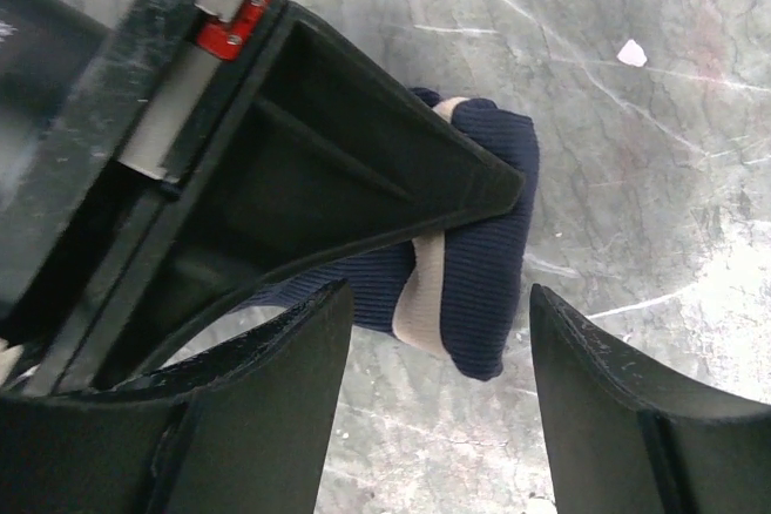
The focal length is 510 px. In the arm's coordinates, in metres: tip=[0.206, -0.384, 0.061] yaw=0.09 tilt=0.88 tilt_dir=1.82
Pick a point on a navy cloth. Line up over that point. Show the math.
Navy cloth: pixel (485, 244)
Going straight down, the gripper lands at: (446, 291)
Error right in the image: about 0.011 m
Error up in the image: about 0.014 m
Image right, in the arm's axes = (cos(yaw), sin(yaw)) = (cos(0.09), sin(0.09)) = (0.996, 0.090)
Image up, in the arm's axes = (-sin(yaw), cos(yaw)) = (-0.090, 0.996)
Move = error right * image right + error up * image up = 0.011 * (0.996, 0.090) + 0.014 * (-0.090, 0.996) = (0.010, 0.015) m
Target = tip + move = (0.206, -0.384) + (0.010, 0.015) = (0.216, -0.369) m
Distance to move = sqrt(0.010^2 + 0.015^2) = 0.018 m
Lined up before the move (within 0.02 m)? 0.018 < 0.02, so yes
